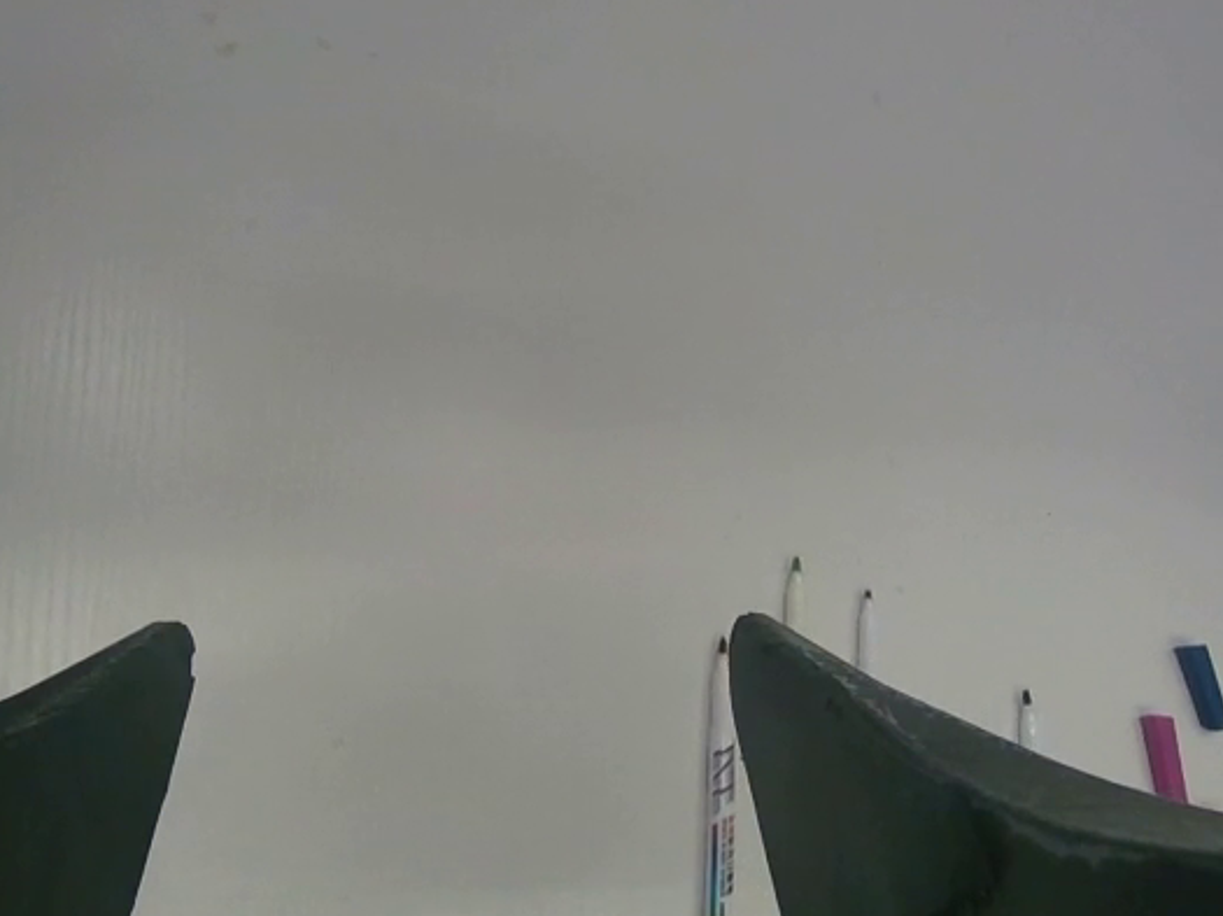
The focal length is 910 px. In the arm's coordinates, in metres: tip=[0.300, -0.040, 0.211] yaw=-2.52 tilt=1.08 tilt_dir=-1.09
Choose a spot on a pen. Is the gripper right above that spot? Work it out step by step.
Pen: at (716, 837)
Going straight down, the gripper lands at: (339, 667)
Offset right in the image ≈ 0.149 m
Offset up in the image ≈ -0.064 m
Image right, in the arm's axes = (cos(yaw), sin(yaw)) = (cos(-2.52), sin(-2.52)) = (-0.813, -0.582)
Image up, in the arm's axes = (-sin(yaw), cos(yaw)) = (0.582, -0.813)
Move = offset right · image right + offset up · image up = 0.149 · (-0.813, -0.582) + (-0.064) · (0.582, -0.813) = (-0.158, -0.035) m
Goal = tip + move = (0.300, -0.040) + (-0.158, -0.035) = (0.142, -0.075) m
Length of the move = √((-0.158)² + (-0.035)²) = 0.162 m
Lined up (within 0.02 m)? 0.162 ≥ 0.02, so no
